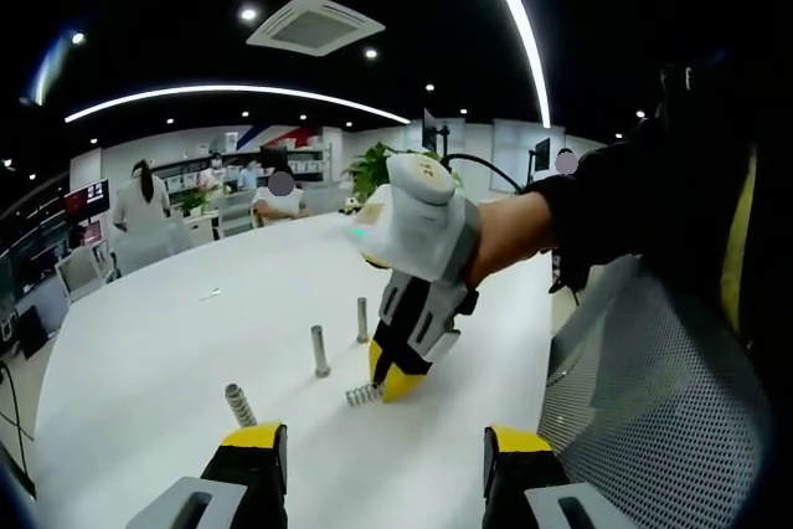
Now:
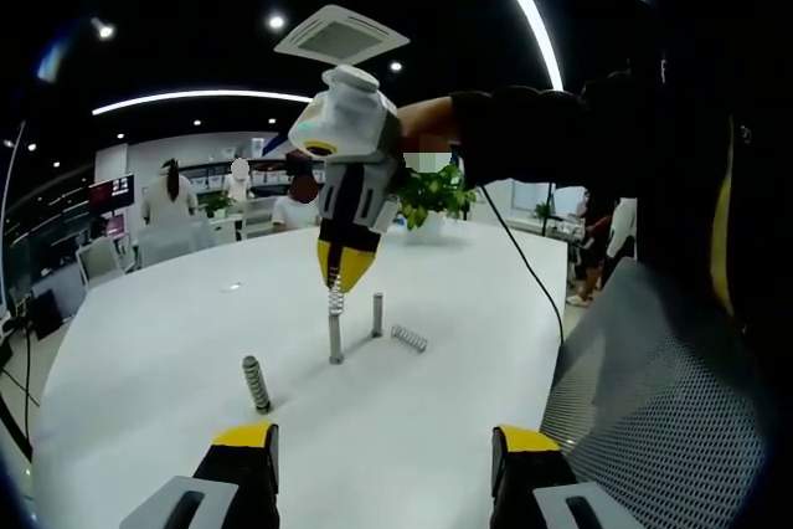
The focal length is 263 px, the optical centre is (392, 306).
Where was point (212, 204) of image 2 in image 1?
[188, 202]
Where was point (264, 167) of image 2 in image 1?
[239, 161]
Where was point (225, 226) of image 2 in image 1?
[201, 224]
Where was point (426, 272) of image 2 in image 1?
hidden
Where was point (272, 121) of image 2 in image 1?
[245, 114]
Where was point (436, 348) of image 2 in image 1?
hidden
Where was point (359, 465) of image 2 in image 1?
[358, 484]
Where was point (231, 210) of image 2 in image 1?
[207, 207]
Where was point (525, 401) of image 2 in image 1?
[519, 403]
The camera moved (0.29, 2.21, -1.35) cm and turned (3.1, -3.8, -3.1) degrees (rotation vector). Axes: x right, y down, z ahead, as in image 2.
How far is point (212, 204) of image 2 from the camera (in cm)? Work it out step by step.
Same point in image 1: (188, 202)
Lens distortion: too large to triangulate
Estimated depth ~ 279.2 cm
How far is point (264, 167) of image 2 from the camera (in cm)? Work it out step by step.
Same point in image 1: (239, 161)
Lens distortion: too large to triangulate
Estimated depth ~ 449.3 cm
